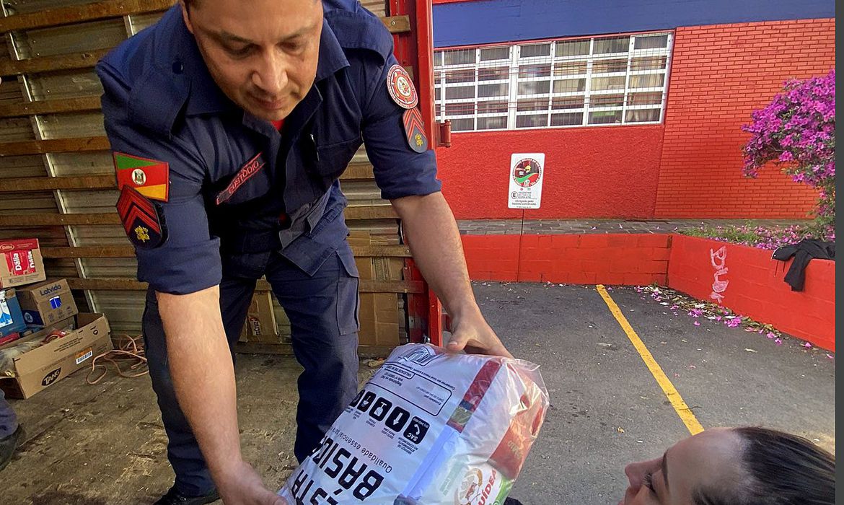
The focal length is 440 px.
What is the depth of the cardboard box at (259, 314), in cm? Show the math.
Edges: (259, 290), (259, 343)
Real span ≈ 37.9 cm
Apparent span = 343 - 290 = 53 px
Distance from the camera = focal length × real span / apparent span = 440 × 37.9 / 53 = 314.6 cm
